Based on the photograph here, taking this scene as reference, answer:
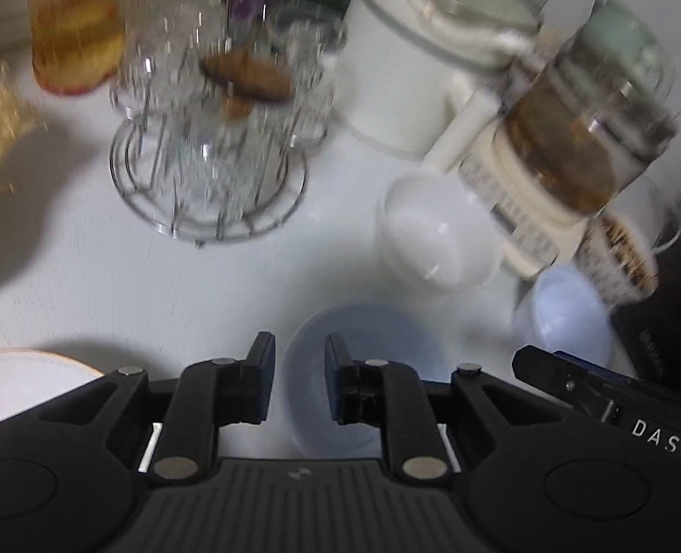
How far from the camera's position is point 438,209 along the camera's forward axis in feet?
1.265

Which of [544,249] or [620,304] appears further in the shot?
[620,304]

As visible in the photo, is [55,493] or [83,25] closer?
[55,493]

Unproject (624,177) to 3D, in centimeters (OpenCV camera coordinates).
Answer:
(30.0, -9.6, 36.0)

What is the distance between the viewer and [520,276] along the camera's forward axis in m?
0.420

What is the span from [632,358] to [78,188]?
0.625m

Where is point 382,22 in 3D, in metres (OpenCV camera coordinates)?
(0.041, -0.217, 0.316)

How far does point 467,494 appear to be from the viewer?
0.057 metres

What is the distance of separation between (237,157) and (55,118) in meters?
0.213

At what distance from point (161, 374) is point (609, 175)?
1.442 feet

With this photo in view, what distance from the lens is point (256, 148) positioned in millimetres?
254

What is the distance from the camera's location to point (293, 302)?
314 millimetres

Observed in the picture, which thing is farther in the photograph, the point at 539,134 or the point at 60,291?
the point at 539,134

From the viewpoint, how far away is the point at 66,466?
53mm

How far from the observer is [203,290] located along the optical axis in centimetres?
29.1

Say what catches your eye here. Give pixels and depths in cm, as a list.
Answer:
- white pot [421, 60]: 32.3 cm
- red-lidded jar [74, 3]: 24.8 cm
- pale blue bowl [382, 342]: 32.5 cm
- white bowl [438, 235]: 39.5 cm

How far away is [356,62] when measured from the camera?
36.2cm

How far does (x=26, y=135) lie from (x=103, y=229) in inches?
5.18
